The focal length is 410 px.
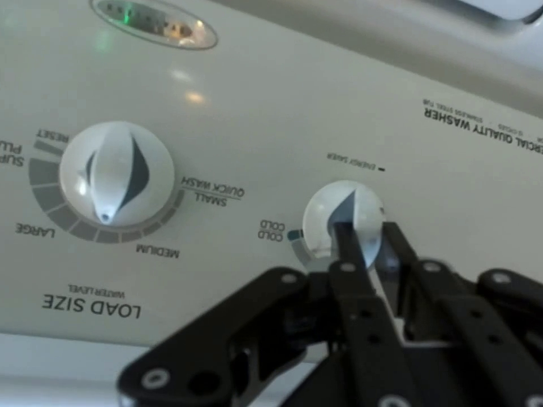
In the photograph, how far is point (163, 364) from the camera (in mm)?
87

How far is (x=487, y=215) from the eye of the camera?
0.21 meters

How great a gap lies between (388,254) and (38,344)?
0.13 m

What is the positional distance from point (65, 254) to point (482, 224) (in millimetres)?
192

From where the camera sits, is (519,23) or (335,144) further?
(519,23)

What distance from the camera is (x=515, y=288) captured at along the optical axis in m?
0.11

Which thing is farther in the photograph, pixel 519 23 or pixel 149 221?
pixel 519 23

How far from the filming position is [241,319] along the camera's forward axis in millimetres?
102

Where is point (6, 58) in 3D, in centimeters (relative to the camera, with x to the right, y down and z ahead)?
(-9.5, -5.2, 15.4)

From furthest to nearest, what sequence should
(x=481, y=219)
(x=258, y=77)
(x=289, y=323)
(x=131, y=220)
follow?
(x=481, y=219) > (x=258, y=77) > (x=131, y=220) > (x=289, y=323)

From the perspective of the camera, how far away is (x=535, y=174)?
21.9cm

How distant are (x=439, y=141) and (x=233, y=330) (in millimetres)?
153

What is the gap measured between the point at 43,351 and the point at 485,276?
0.505ft

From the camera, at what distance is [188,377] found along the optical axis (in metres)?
0.08

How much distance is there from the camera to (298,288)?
0.378 feet

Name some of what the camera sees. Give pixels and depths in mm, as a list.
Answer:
- smaller white knob (348, 206): 177 mm
- load size knob (119, 175): 136 mm

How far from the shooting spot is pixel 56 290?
0.16 meters

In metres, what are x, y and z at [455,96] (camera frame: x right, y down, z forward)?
(0.094, -0.055, 0.210)
